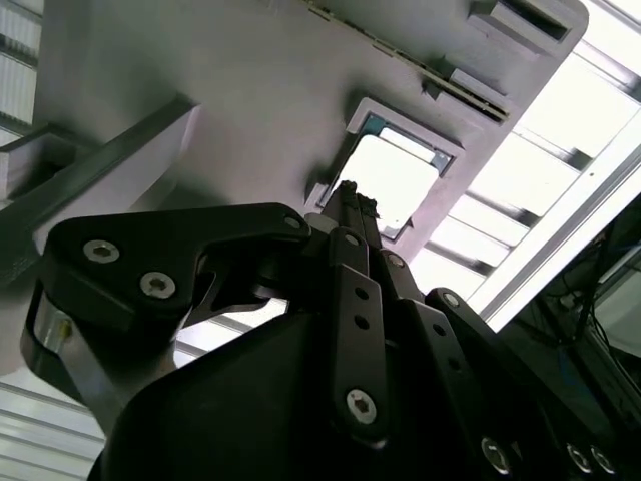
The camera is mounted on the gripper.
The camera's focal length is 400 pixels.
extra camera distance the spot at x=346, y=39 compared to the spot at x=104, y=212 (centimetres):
4.7
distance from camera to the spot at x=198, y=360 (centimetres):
6.8
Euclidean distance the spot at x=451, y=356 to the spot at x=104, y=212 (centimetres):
11.4
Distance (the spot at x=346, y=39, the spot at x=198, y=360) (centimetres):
15.8
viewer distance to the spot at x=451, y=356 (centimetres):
8.6
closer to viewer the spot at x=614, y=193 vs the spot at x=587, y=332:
spot at x=614, y=193
